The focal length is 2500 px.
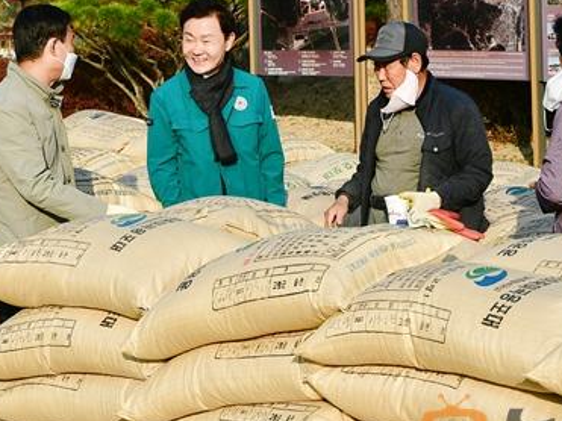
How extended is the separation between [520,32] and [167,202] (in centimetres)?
1161

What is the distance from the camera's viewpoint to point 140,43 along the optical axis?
27.7m

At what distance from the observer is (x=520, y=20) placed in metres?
20.2

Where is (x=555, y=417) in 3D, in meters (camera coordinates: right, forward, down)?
(0.64, 5.80, 0.48)

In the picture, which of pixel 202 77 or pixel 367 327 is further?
pixel 202 77

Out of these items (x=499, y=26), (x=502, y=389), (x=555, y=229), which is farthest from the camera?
(x=499, y=26)

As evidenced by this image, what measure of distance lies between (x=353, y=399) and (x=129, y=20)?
2080 centimetres

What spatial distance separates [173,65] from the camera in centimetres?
2861

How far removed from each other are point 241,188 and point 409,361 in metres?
2.78

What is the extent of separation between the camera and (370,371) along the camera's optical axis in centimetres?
645

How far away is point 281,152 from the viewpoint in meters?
9.24

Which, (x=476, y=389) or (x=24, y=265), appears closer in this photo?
(x=476, y=389)

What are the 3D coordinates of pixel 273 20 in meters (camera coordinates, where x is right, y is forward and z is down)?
(-0.07, 23.52, -1.79)

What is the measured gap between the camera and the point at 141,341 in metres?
7.34

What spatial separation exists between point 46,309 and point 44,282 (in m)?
0.21

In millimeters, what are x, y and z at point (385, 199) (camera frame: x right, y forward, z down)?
(326, 7787, -35)

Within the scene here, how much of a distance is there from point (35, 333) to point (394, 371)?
6.33 feet

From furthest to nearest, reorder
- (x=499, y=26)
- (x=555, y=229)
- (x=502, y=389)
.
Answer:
(x=499, y=26), (x=555, y=229), (x=502, y=389)

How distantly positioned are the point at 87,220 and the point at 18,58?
1.91 ft

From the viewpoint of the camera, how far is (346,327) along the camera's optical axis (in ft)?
21.2

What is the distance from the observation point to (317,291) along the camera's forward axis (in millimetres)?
6722

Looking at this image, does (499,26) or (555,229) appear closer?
(555,229)

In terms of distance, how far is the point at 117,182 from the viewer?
11.3 metres
